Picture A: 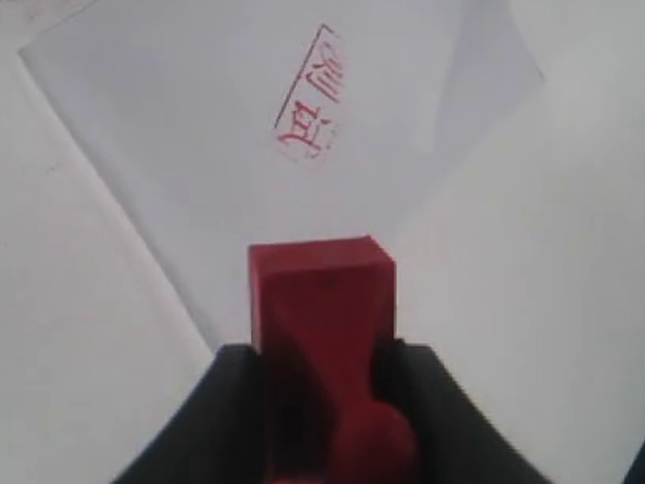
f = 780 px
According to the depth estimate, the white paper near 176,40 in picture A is 19.4 cm from the camera.
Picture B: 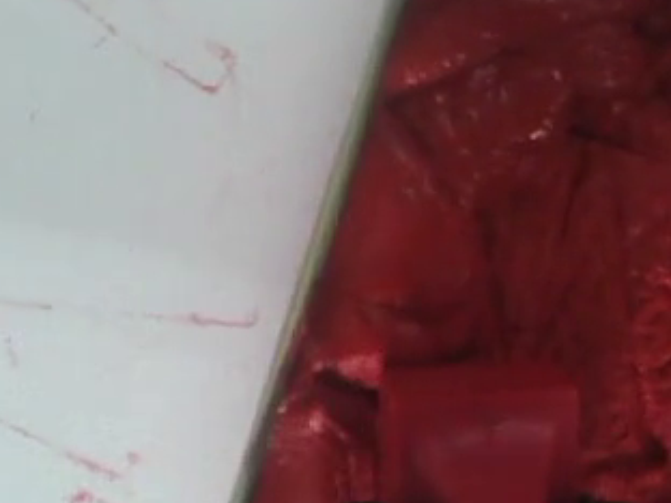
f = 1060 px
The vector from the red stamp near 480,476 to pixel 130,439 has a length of 6.5 cm.
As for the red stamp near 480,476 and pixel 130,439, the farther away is pixel 130,439.
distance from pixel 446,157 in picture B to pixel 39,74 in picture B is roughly 5.5 cm
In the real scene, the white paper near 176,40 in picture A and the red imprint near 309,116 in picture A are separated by 4.4 cm, point to point.
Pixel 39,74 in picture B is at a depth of 14.8 cm.
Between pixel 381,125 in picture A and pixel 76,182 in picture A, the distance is 9.5 cm.
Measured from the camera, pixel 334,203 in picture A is 22.7 cm away.
